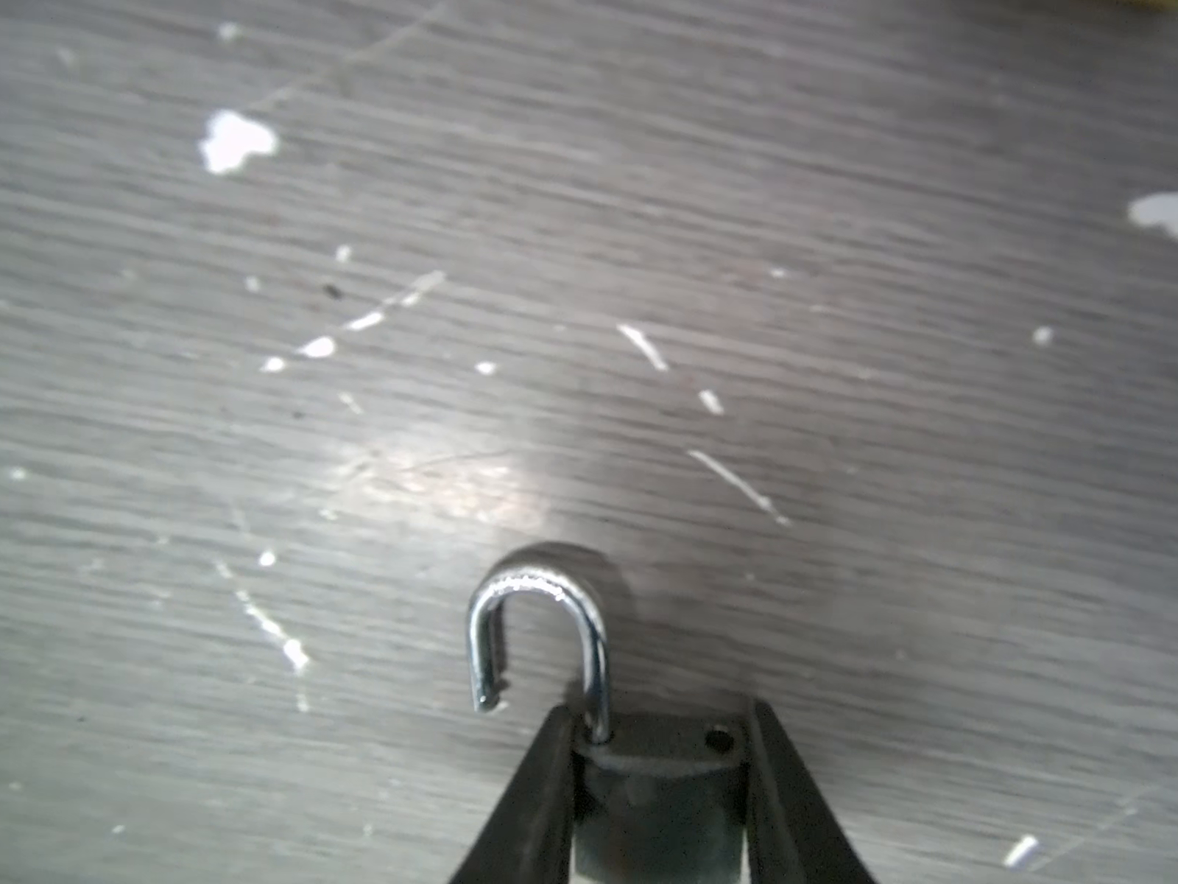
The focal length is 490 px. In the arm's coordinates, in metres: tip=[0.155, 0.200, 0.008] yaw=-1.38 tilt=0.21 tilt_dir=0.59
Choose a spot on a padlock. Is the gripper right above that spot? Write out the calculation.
Padlock: pixel (657, 796)
Going straight down, the gripper lands at: (655, 730)
Offset right in the image ≈ 0.001 m
Offset up in the image ≈ 0.000 m
Image right, in the arm's axes = (cos(yaw), sin(yaw)) = (cos(-1.38), sin(-1.38)) = (0.190, -0.982)
Image up, in the arm's axes = (-sin(yaw), cos(yaw)) = (0.982, 0.190)
Move = offset right * image right + offset up * image up = 0.001 * (0.190, -0.982) + 0.000 * (0.982, 0.190) = (0.000, -0.001) m
New position = tip + move = (0.155, 0.200) + (0.000, -0.001) = (0.155, 0.199) m
Length of the move = sqrt(0.000^2 + (-0.001)^2) = 0.001 m
Lined up (within 0.02 m)? 0.001 < 0.02, so yes
